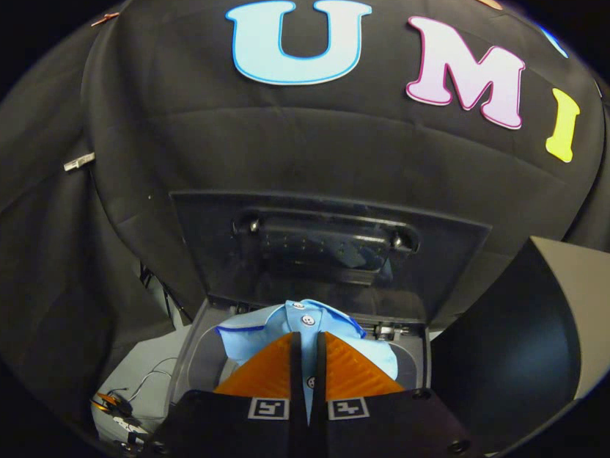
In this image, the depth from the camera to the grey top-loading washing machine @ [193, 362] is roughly 0.284m.
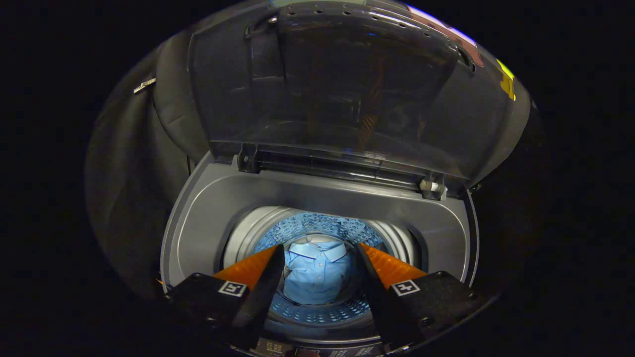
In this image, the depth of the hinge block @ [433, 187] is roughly 0.168m.
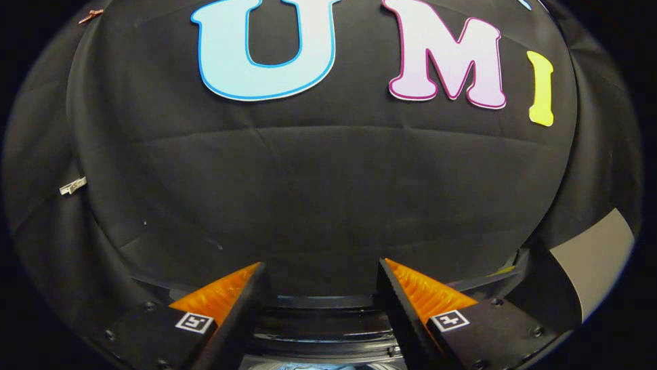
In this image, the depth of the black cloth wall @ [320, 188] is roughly 0.580m.
